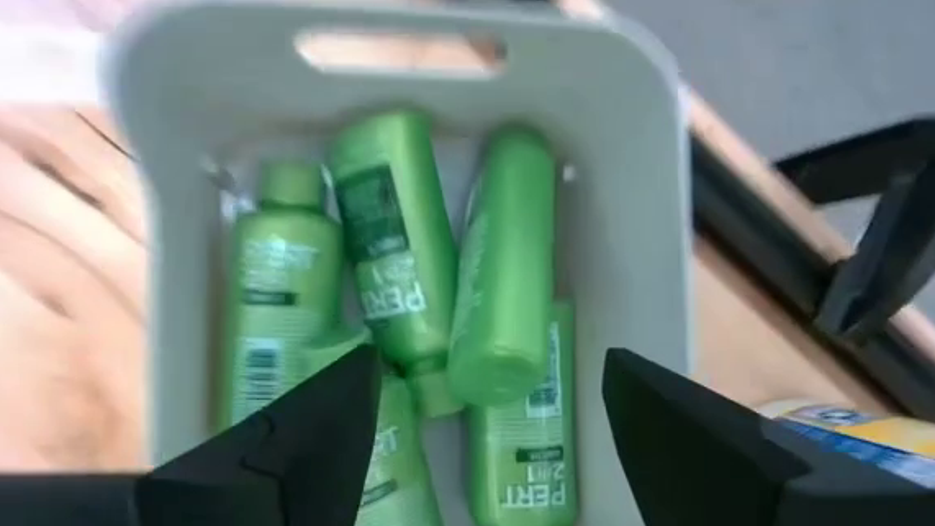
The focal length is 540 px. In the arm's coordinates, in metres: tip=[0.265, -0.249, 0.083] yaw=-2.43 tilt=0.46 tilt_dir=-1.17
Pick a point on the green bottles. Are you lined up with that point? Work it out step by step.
Green bottles: pixel (501, 308)
Spot straight below the gripper: (458, 354)
Error right in the image ~ 0.010 m
Error up in the image ~ 0.013 m
Image right, in the arm's axes = (cos(yaw), sin(yaw)) = (cos(-2.43), sin(-2.43)) = (-0.757, -0.653)
Image up, in the arm's axes = (-sin(yaw), cos(yaw)) = (0.653, -0.757)
Move = error right * image right + error up * image up = 0.010 * (-0.757, -0.653) + 0.013 * (0.653, -0.757) = (0.001, -0.016) m
Goal = tip + move = (0.265, -0.249) + (0.001, -0.016) = (0.266, -0.265) m
Length of the move = sqrt(0.001**2 + (-0.016)**2) = 0.016 m
Lined up (within 0.02 m)? 0.016 < 0.02, so yes
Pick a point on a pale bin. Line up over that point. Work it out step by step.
Pale bin: pixel (164, 226)
Spot straight below the gripper: (458, 354)
Error right in the image ~ -0.082 m
Error up in the image ~ 0.035 m
Image right, in the arm's axes = (cos(yaw), sin(yaw)) = (cos(-2.43), sin(-2.43)) = (-0.757, -0.653)
Image up, in the arm's axes = (-sin(yaw), cos(yaw)) = (0.653, -0.757)
Move = error right * image right + error up * image up = -0.082 * (-0.757, -0.653) + 0.035 * (0.653, -0.757) = (0.085, 0.027) m
Goal = tip + move = (0.265, -0.249) + (0.085, 0.027) = (0.350, -0.222) m
Length of the move = sqrt(0.085**2 + 0.027**2) = 0.089 m
Already lined up (within 0.02 m)? 0.089 >= 0.02, so no
